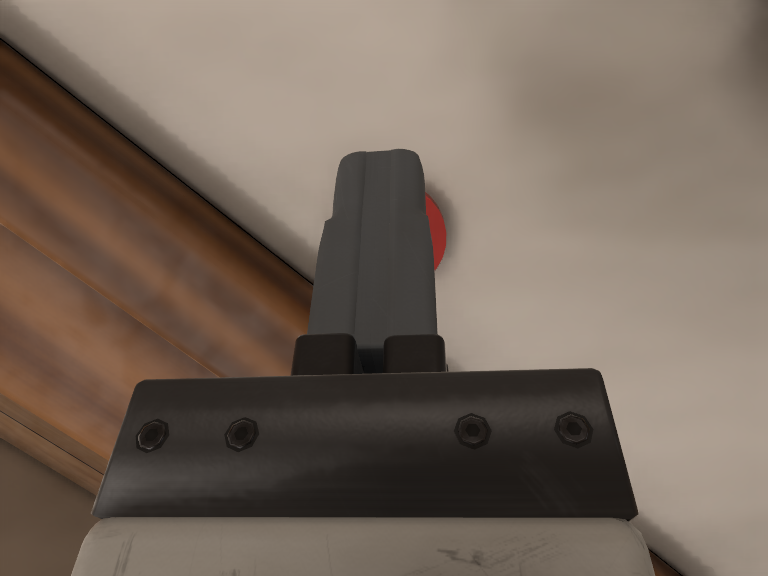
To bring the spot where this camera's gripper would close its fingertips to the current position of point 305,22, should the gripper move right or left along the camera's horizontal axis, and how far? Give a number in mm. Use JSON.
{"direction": "left", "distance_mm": 26}

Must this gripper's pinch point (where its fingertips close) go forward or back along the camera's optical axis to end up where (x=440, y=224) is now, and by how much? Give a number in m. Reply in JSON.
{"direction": "forward", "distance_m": 0.061}

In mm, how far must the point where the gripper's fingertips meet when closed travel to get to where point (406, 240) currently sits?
33

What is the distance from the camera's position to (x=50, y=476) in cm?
128.1

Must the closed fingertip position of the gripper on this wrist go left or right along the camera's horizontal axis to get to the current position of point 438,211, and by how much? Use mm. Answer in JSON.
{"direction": "right", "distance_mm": 21}

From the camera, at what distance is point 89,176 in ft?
0.563

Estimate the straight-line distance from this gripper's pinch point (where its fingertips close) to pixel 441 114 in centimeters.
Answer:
6.5

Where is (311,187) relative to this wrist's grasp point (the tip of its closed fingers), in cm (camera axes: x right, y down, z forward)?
(-2.8, -1.0, 6.5)

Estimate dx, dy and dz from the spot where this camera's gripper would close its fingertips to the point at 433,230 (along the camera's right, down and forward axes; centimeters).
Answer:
(1.9, 0.7, 6.2)

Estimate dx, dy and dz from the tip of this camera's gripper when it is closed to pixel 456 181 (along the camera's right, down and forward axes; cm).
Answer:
(2.8, -1.2, 6.0)

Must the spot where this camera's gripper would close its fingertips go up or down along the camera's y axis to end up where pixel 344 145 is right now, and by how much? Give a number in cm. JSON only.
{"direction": "up", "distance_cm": 2.4}

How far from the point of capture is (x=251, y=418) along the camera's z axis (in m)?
0.070

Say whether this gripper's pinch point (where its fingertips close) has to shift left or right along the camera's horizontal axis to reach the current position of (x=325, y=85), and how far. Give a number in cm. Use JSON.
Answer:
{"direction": "left", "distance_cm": 2.0}

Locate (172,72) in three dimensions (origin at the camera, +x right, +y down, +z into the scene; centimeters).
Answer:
(-7.6, -7.7, 17.9)

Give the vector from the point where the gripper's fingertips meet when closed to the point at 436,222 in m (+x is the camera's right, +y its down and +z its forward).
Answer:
(0.020, 0.004, 0.061)

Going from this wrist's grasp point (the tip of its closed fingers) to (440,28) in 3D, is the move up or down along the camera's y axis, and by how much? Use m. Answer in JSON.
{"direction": "up", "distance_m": 0.059}

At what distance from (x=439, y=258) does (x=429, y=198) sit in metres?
0.024

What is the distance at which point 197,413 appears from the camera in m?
0.071
